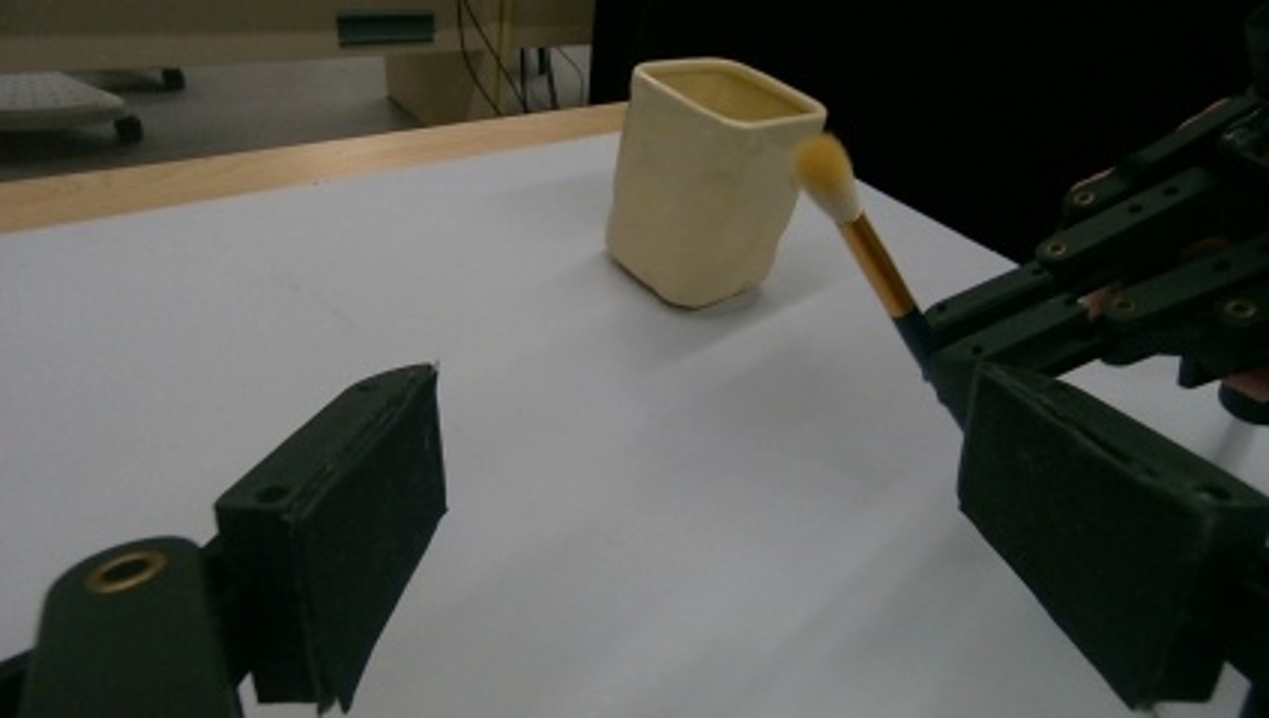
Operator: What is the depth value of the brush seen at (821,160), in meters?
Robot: Approximately 0.140 meters
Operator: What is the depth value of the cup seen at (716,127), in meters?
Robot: Approximately 0.291 meters
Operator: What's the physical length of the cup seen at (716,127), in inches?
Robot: Approximately 5.3 inches
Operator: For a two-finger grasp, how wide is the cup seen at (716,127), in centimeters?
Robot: Approximately 9.4 centimeters
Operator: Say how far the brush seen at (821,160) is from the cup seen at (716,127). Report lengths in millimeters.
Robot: Approximately 162 millimeters
